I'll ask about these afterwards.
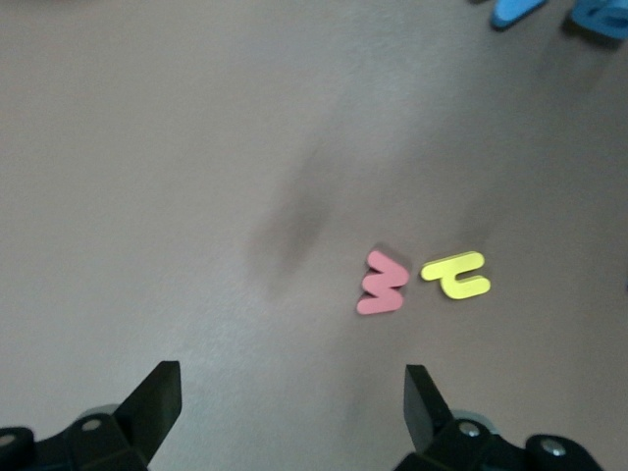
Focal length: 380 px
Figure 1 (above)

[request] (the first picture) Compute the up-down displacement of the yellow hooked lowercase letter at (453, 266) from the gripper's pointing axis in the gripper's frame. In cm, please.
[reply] up by 4 centimetres
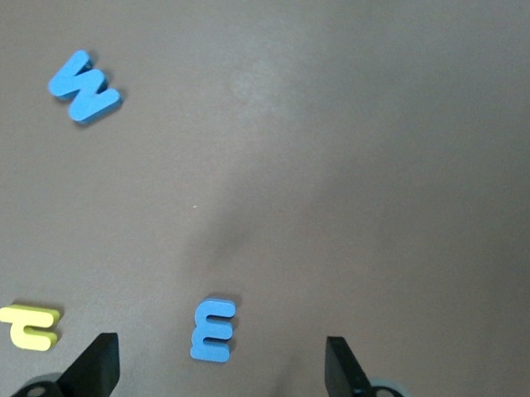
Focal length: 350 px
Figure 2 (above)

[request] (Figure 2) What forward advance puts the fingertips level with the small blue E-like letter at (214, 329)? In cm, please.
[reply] around 5 centimetres
